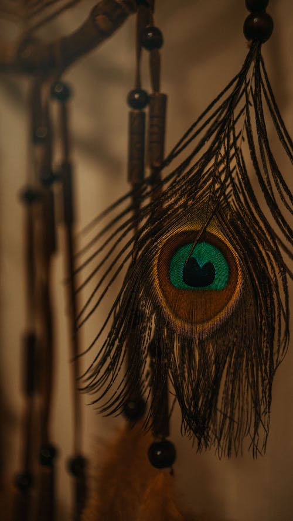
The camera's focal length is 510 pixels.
Q1. Edge to edge, how wide is the green iridescent center (cm)? Round it.
A1. Probably around 2 centimetres.

Q2. Give me the depth of the hanging string at x=29, y=351. I need it in cm. Round it.
A2. It's roughly 26 centimetres from the lens.

Q3. dist the carved cylindrical bead at x=136, y=146 to the green iridescent center at x=199, y=268 (cm)? Round it.
A3. Straight line: 6 centimetres.

Q4. How long is the carved cylindrical bead at x=136, y=146 at its longest point (cm)? Round it.
A4. around 3 centimetres

